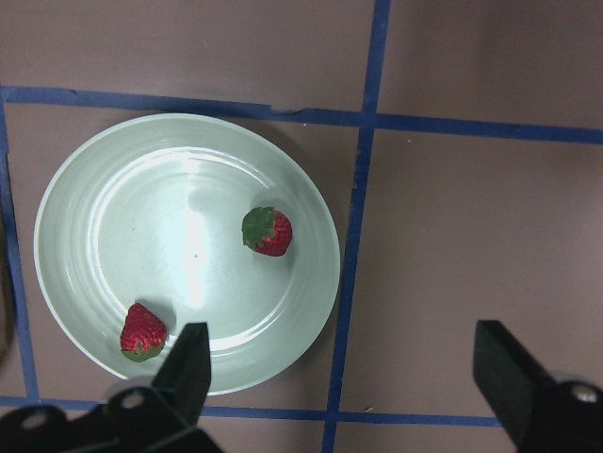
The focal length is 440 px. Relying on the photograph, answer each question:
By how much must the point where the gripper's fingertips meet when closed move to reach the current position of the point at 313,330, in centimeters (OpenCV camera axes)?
(-0.9, 3.6, 15.1)

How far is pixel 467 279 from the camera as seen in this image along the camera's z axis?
12.81 inches

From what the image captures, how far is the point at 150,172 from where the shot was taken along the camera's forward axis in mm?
286

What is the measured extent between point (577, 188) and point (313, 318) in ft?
0.673

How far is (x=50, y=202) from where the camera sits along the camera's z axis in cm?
27.6

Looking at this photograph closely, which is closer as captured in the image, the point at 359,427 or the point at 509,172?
the point at 509,172

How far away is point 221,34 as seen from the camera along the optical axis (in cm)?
26.9

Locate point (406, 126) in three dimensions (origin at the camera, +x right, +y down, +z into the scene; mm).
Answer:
(64, -64, 289)

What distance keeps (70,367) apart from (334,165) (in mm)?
255

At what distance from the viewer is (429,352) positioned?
1.130ft

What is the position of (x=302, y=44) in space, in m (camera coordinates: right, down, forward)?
(-0.004, -0.111, 0.272)

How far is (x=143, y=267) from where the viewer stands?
30.9cm

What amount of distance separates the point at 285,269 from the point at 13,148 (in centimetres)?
19.6

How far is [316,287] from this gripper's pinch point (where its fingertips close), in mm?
148

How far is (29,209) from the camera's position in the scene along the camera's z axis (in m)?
0.300

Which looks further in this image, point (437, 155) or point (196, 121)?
point (437, 155)

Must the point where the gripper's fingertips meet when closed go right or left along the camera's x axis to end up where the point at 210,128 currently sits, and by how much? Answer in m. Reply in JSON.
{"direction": "left", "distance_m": 0.071}

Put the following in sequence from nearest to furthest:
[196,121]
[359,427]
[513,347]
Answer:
[513,347] → [196,121] → [359,427]

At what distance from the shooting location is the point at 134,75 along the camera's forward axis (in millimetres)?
274

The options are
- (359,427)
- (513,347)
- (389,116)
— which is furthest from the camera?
(359,427)

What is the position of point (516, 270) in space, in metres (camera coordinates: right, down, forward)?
(0.153, 0.034, 0.324)

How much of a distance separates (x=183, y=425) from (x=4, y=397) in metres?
0.356

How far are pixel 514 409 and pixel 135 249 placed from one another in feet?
0.850

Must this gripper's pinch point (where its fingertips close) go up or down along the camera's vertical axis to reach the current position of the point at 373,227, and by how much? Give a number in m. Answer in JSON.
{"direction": "up", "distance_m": 0.036}

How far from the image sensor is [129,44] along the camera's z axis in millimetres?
269

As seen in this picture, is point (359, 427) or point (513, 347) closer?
point (513, 347)

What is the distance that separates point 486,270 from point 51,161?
312 millimetres
